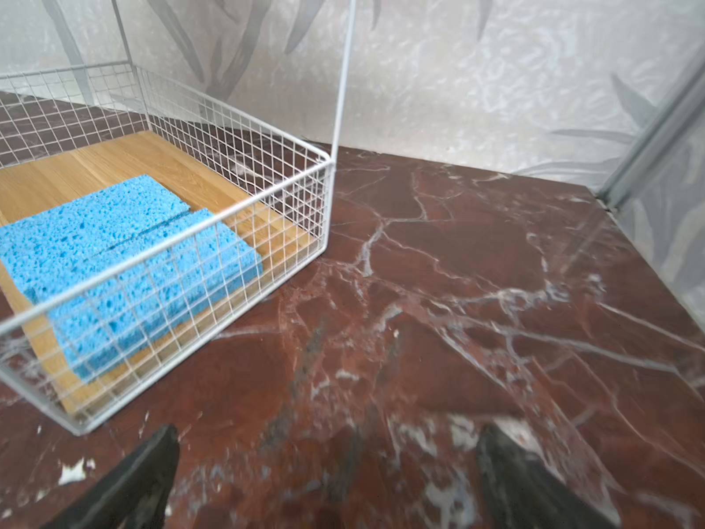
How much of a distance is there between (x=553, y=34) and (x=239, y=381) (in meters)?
0.471

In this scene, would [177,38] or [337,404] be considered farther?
[177,38]

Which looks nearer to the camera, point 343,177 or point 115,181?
point 115,181

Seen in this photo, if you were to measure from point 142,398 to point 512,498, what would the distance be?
18.3cm

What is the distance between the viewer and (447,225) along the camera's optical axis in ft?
1.061

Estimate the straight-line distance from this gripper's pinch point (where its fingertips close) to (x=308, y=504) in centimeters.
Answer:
7.9

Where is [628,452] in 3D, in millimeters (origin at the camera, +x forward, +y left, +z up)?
(190, -159, -102)

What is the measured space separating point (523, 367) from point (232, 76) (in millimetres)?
478

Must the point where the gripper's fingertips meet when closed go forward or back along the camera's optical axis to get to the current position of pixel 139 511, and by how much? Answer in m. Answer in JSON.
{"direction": "back", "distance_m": 0.023}

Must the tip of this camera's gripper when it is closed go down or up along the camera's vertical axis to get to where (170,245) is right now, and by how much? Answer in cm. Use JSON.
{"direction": "up", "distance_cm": 5.9}

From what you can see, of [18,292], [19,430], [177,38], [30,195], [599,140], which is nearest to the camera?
[19,430]

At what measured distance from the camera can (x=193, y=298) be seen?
0.586 ft

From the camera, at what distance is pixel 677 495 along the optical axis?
178 mm

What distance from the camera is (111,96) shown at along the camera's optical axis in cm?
44.5

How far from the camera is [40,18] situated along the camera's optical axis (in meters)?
0.388

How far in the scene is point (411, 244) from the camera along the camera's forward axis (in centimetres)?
29.2

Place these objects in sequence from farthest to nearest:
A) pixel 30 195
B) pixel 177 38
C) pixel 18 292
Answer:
pixel 177 38 > pixel 30 195 > pixel 18 292

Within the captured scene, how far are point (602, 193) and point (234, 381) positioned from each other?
1.746ft

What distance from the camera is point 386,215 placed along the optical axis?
0.320 meters

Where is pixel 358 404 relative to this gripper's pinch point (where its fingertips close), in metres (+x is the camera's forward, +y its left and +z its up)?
(0.088, -0.013, -0.028)

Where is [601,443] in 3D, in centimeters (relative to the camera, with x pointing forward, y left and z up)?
(19.0, -14.5, -9.9)

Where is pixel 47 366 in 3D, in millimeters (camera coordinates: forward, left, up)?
(153, 174, -55)

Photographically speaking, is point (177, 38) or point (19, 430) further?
point (177, 38)

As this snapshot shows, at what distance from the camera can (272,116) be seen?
0.446 metres

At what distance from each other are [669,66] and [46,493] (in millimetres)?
636

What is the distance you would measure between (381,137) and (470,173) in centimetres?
13.6

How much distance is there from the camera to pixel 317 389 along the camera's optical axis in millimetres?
182
